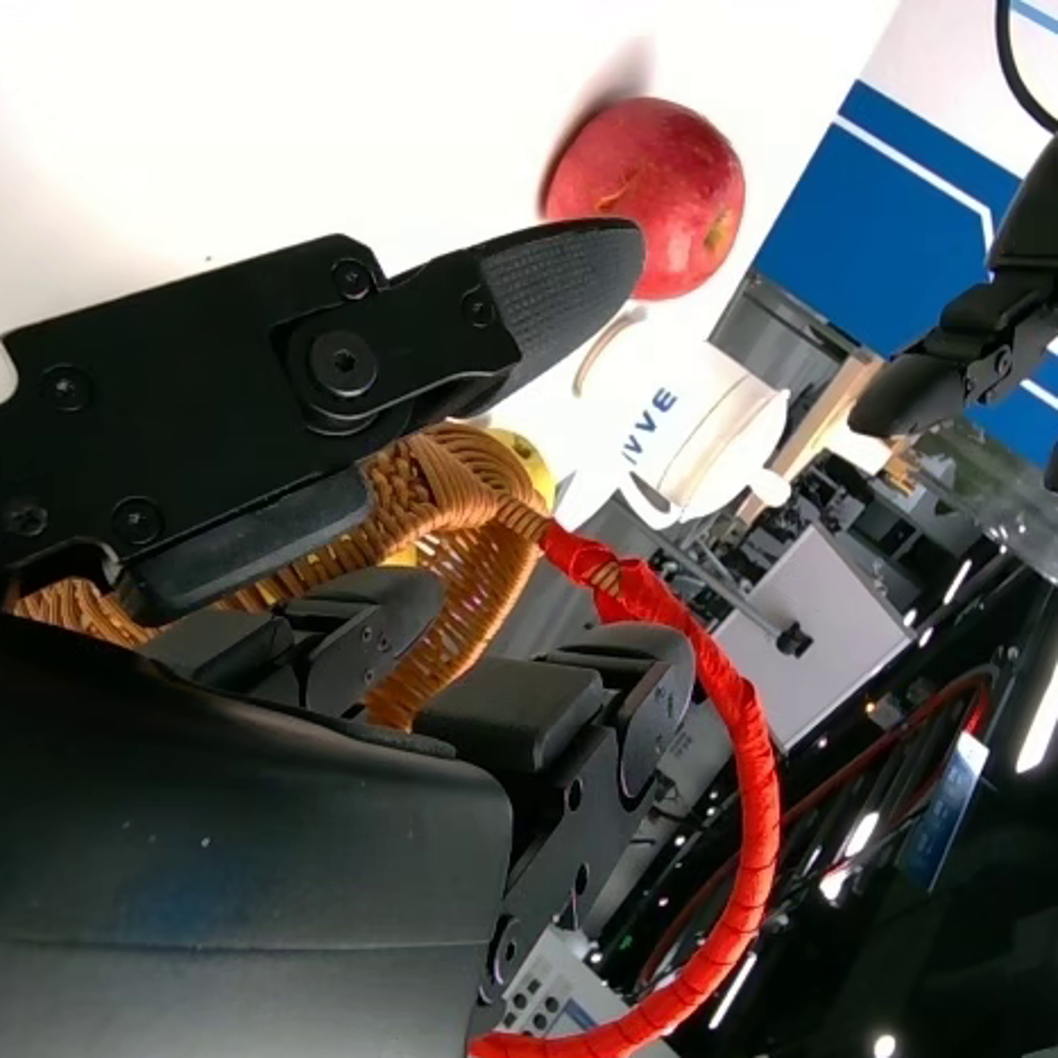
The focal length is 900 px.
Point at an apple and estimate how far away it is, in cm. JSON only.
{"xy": [644, 191], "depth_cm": 33.6}
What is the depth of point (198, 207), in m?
0.23
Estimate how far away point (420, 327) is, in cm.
8.6
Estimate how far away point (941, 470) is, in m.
1.55
